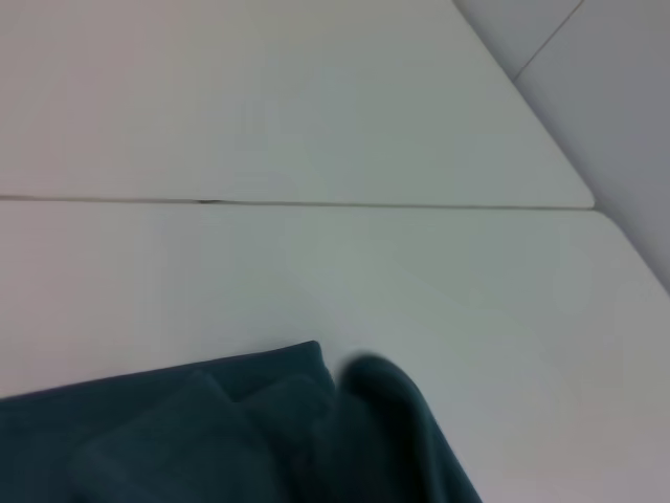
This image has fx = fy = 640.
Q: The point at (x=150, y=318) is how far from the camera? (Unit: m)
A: 0.314 m
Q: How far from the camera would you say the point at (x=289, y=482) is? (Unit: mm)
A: 295 mm
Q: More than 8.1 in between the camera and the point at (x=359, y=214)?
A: yes
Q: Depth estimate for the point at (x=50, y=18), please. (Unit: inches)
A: 16.3 in
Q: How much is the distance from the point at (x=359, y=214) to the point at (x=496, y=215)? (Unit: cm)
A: 15.7 cm
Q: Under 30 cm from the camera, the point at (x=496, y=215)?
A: no
